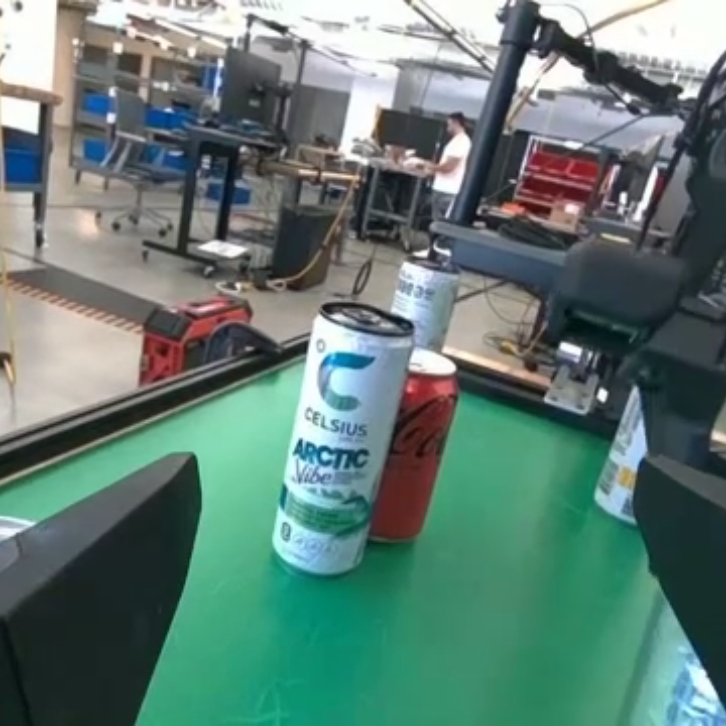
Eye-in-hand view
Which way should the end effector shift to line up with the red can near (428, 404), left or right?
Right
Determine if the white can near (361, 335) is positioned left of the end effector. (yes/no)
Yes
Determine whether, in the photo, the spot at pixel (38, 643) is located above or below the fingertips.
Below
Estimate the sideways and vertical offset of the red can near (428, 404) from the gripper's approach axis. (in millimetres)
Right by 30 millimetres and down by 102 millimetres
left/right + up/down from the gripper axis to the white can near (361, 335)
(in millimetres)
Left by 10 millimetres and down by 43 millimetres
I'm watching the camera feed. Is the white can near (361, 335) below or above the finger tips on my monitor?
Above
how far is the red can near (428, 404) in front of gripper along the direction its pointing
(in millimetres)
273 millimetres
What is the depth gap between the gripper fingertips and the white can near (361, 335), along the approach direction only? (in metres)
0.224 metres
